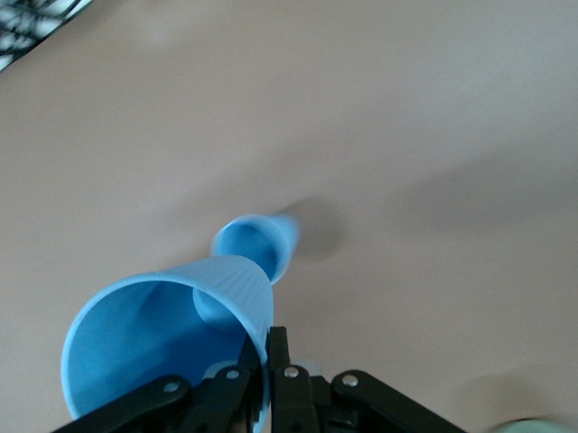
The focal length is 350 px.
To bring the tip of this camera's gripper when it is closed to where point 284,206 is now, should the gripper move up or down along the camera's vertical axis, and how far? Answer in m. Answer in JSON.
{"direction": "up", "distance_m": 0.075}

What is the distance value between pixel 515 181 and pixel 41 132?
0.664 metres

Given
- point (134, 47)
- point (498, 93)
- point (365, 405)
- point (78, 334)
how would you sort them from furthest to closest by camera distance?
point (134, 47) → point (498, 93) → point (78, 334) → point (365, 405)

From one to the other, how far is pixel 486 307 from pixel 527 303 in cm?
4.5

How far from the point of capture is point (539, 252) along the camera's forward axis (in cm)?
39.6

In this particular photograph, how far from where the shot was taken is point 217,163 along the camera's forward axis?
1.577ft

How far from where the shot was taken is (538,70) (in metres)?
0.369

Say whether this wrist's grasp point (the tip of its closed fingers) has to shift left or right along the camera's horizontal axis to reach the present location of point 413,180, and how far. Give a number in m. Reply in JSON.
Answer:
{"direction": "right", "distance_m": 0.158}

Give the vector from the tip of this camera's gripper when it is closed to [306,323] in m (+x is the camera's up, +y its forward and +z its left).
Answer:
(-0.088, 0.324, -0.032)

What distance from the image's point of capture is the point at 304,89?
0.436 metres

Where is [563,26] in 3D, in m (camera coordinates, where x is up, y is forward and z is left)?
(0.197, 0.357, -0.279)

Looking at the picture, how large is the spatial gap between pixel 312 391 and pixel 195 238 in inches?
16.83

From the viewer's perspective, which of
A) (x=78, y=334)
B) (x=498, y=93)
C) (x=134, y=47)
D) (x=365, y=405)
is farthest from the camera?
(x=134, y=47)

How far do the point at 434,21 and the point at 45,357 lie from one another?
31.45 inches

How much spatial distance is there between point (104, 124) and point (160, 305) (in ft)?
1.376

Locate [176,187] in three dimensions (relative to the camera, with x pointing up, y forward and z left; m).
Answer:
(0.044, 0.502, 0.165)

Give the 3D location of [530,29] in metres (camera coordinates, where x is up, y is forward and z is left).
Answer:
(0.199, 0.365, -0.252)

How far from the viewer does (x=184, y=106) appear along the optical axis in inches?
18.80

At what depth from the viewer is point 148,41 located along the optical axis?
1.553ft

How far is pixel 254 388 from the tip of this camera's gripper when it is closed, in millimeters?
40

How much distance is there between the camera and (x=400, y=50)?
401 millimetres

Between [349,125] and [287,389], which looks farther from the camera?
[349,125]

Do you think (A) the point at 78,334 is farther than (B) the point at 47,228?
No

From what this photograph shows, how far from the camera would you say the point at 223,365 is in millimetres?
136

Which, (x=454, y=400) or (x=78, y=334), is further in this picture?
(x=454, y=400)

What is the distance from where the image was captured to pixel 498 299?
41.8cm

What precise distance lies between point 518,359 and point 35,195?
73.5 centimetres
